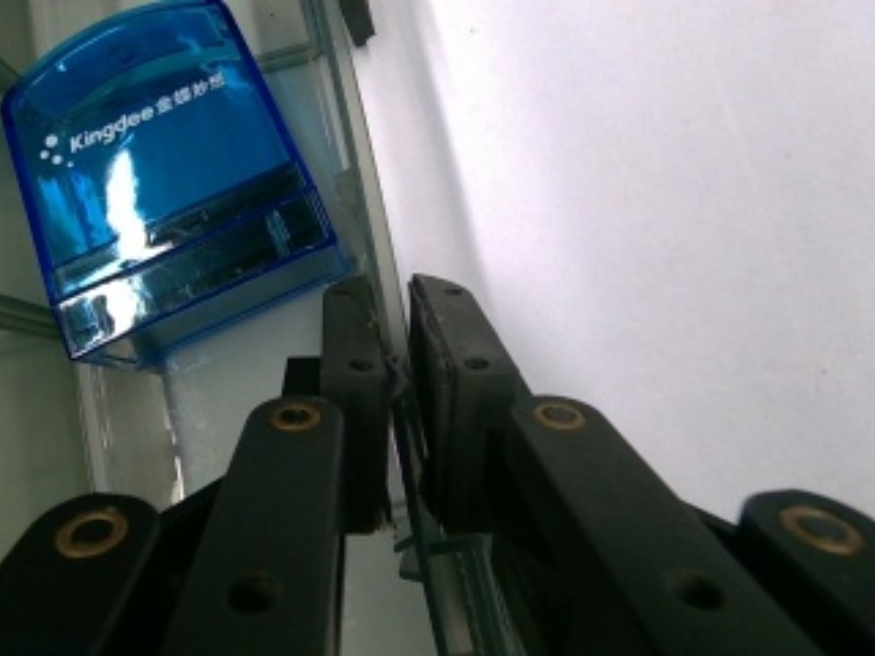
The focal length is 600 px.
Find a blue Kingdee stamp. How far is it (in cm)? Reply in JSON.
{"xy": [162, 176], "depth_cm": 10.2}
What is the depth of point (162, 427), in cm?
12.0
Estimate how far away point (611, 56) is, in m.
0.120
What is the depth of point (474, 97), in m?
0.123
